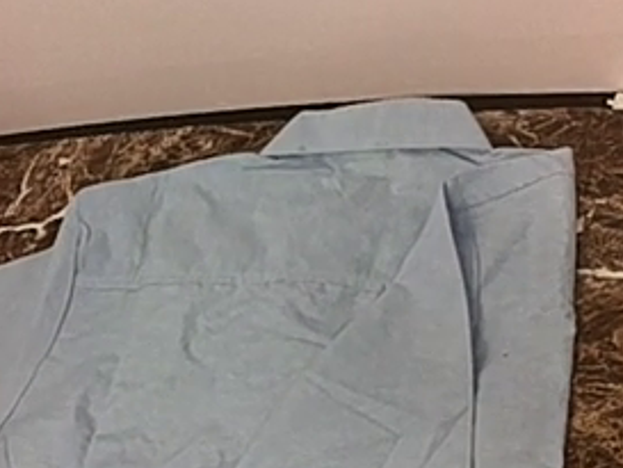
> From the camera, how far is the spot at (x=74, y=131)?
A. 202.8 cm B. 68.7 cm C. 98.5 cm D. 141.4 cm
B
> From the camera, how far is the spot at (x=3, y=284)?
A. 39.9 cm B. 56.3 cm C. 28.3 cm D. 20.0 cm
B
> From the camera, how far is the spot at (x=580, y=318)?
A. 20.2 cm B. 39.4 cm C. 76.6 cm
B
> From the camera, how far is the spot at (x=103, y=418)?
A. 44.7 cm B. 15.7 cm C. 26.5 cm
A
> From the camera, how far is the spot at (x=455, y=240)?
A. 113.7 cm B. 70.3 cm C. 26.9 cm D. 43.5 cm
D
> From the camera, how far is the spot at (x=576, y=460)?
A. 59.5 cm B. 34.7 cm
B
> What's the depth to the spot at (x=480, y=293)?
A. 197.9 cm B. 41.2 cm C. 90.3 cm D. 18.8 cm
B
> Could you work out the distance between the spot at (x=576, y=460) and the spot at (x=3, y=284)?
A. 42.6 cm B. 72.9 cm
A
